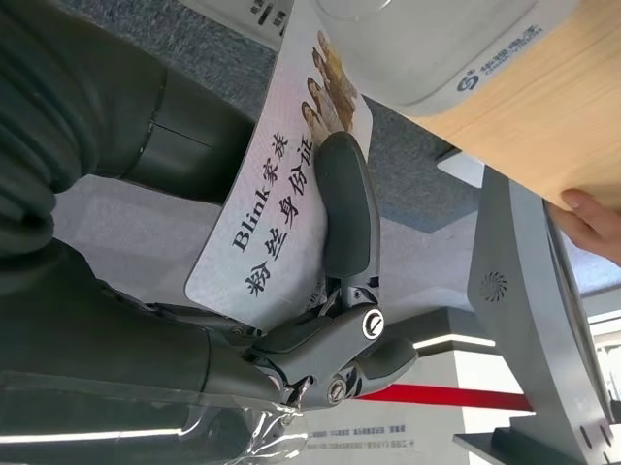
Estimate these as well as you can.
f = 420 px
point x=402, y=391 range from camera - 0.858 meters
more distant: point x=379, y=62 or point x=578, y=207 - Point x=578, y=207
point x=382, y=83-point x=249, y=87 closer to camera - Point x=382, y=83
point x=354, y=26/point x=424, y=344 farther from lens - Point x=424, y=344
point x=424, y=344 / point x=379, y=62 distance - 3.237 meters
